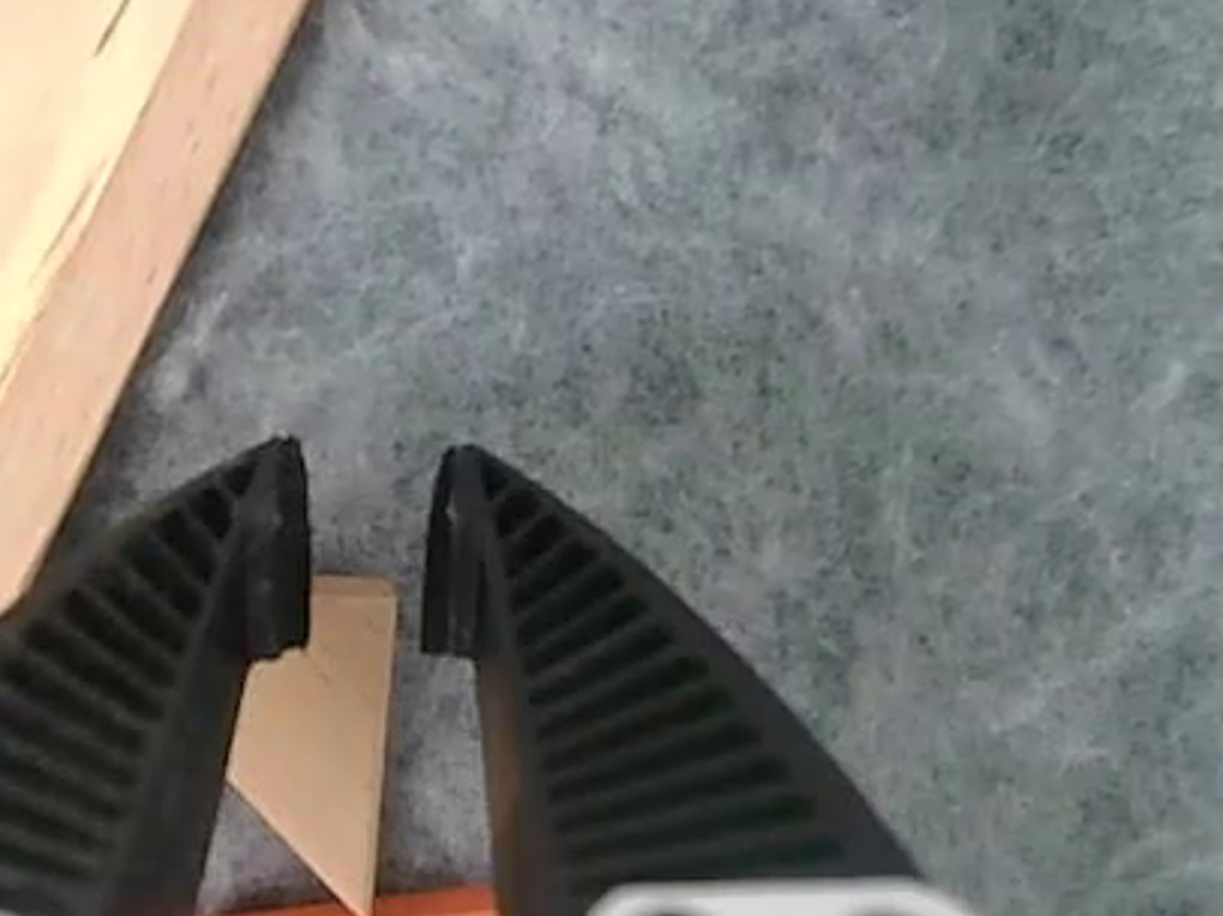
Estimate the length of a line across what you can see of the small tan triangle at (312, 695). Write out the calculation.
True size ≈ 2.9 cm
Edge pixels: (299, 854), (322, 579)
Size in the image = sqrt((322 - 299)^2 + (854 - 579)^2) = 276 px
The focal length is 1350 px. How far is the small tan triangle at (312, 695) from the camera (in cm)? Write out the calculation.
Depth = focal length * true size / size in the image = 1350 * 2.9 / 276 = 14.2 cm
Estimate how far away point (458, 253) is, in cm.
14.7
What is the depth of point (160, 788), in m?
0.089
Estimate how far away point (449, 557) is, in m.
0.120
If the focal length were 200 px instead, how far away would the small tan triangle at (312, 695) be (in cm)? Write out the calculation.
Depth = focal length * true size / size in the image = 200 * 2.9 / 276 = 2.1 cm
